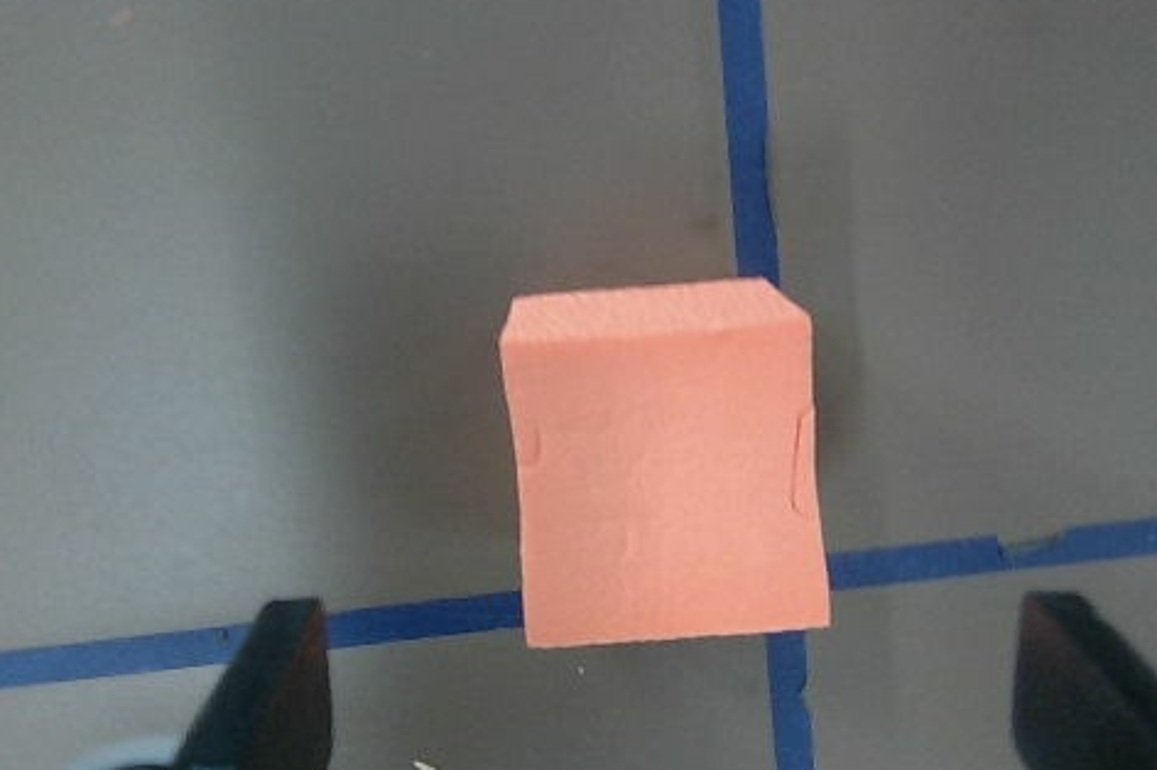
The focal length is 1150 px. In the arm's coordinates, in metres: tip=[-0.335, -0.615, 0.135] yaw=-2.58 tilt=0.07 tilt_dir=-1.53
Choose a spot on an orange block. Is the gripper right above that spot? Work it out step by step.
Orange block: at (655, 398)
Going straight down, the gripper lands at: (639, 495)
Gap right in the image: about 0.003 m
Gap up in the image: about 0.019 m
Image right, in the arm's axes = (cos(yaw), sin(yaw)) = (cos(-2.58), sin(-2.58)) = (-0.846, -0.533)
Image up, in the arm's axes = (-sin(yaw), cos(yaw)) = (0.533, -0.846)
Move = gap right * image right + gap up * image up = 0.003 * (-0.846, -0.533) + 0.019 * (0.533, -0.846) = (0.008, -0.018) m
Target = tip + move = (-0.335, -0.615) + (0.008, -0.018) = (-0.327, -0.633) m
Distance to move = sqrt(0.008^2 + (-0.018)^2) = 0.01970 m
Lined up (within 0.02 m)? 0.01970 < 0.02, so yes
